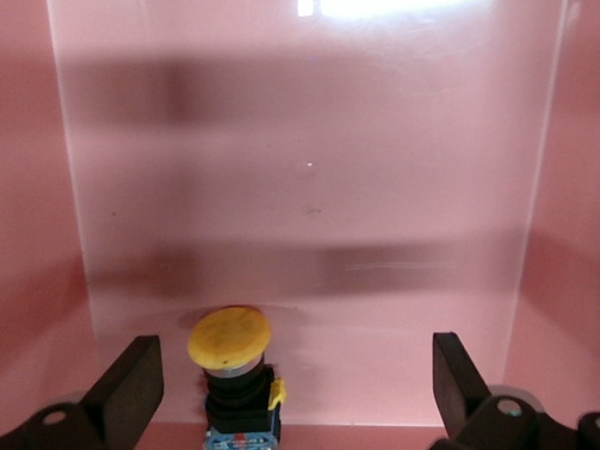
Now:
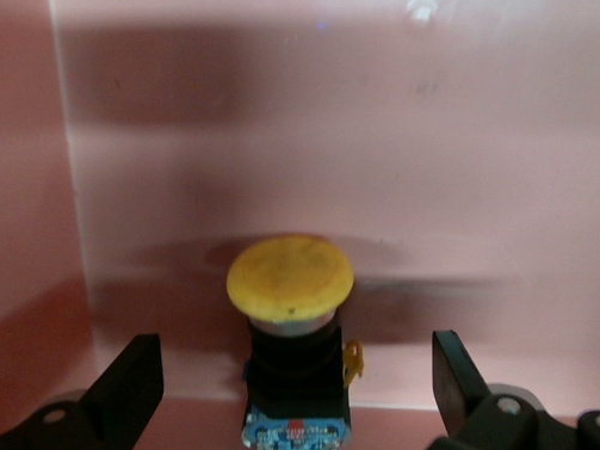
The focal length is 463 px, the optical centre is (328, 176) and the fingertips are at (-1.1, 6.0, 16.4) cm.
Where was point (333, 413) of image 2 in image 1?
[263, 428]
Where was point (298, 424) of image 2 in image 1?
[241, 437]
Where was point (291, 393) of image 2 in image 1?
[233, 415]
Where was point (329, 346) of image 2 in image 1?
[258, 382]
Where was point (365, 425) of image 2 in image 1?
[290, 437]
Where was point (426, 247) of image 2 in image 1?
[326, 311]
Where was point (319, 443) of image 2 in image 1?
out of view
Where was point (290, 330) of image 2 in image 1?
[229, 373]
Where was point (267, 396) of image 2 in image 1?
[218, 418]
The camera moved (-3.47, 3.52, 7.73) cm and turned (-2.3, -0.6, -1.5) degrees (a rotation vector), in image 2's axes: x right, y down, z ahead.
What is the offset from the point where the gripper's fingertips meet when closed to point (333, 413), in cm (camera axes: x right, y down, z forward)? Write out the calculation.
Same point in image 1: (263, 428)
Lens distortion: small
With the camera's turn undone = (263, 428) rotated by (2.3, 0.6, 1.5) degrees = (263, 402)
Shift in x = 263 − 333 = -70 px
Pixels from centre = 263 − 328 = -65 px
Depth = (focal length × move right − pixels from centre × move ahead) / shift = (463 × (-3.47) − (-65) × 7.73) / (-70) = (-1606.61 − (-502.45)) / (-70) = -1104.16 / (-70) = 15.8 cm
Right of the camera = (x − centre x) × depth / focal length = (333 − 328) × 15.8 / 463 = 0.2 cm
Down from the camera = (y − centre y) × depth / focal length = (413 − 176) × 15.8 / 463 = 8.1 cm
From the fingertips = (right, down, depth) − fingertips = (0.2, 8.1, 15.8) − (-1.1, 6.0, 16.4) = (1.3, 2.1, -0.6) cm
Is that point where the fingertips would close? no
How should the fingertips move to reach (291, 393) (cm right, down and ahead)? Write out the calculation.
Same point in image 1: (233, 415)
Lens distortion: small
With the camera's turn undone = (233, 415) rotated by (2.3, 0.6, 1.5) degrees = (234, 389)
Shift in x = 234 − 291 = -57 px
Pixels from centre = 234 − 328 = -94 px
Depth = (focal length × move right − pixels from centre × move ahead) / shift = (463 × (-3.47) − (-94) × 7.73) / (-57) = (-1606.61 − (-726.62)) / (-57) = -879.99 / (-57) = 15.4 cm
Right of the camera = (x − centre x) × depth / focal length = (291 − 328) × 15.4 / 463 = -1.2 cm
Down from the camera = (y − centre y) × depth / focal length = (393 − 176) × 15.4 / 463 = 7.2 cm
From the fingertips = (right, down, depth) − fingertips = (-1.2, 7.2, 15.4) − (-1.1, 6.0, 16.4) = (-0.1, 1.2, -1.0) cm
Is that point where the fingertips would close? maybe
